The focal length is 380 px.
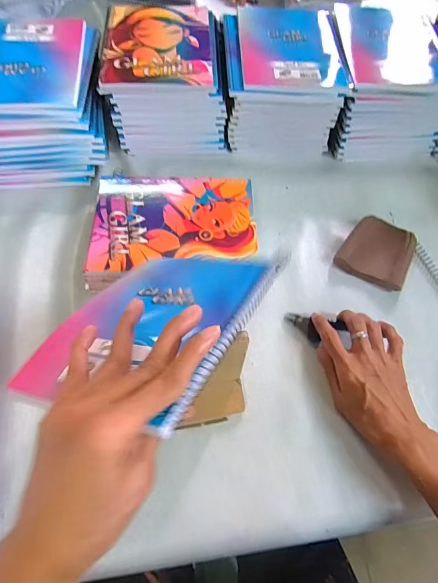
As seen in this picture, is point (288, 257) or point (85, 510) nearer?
point (85, 510)

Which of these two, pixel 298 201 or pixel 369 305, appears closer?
pixel 369 305

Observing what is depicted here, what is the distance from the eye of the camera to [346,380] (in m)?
0.39

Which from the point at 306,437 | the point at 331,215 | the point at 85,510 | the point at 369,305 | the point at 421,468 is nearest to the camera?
the point at 85,510

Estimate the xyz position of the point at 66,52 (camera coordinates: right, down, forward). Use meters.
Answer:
(-0.209, -0.330, 0.520)

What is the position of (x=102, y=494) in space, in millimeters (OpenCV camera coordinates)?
(-58, 102, 191)

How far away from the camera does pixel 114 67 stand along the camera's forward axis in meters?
0.50

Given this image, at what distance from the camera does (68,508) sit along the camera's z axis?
184mm

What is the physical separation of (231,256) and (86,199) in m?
0.24

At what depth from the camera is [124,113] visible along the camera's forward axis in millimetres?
527

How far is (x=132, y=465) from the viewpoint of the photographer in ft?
0.66

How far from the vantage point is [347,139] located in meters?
0.58

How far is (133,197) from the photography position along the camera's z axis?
0.48m

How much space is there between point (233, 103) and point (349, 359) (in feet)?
1.23

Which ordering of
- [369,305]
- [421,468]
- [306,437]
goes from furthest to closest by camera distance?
1. [369,305]
2. [306,437]
3. [421,468]

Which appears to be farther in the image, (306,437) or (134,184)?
(134,184)

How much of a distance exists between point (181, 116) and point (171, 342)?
0.42 metres

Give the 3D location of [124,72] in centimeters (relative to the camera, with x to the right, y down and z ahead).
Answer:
(-12.6, -29.1, 50.1)

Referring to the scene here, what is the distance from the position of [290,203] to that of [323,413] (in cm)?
29.8

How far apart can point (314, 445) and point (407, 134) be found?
483mm

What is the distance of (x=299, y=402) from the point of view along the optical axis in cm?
41.0

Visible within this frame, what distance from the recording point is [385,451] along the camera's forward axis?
0.36 m

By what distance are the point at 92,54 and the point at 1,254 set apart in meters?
0.32
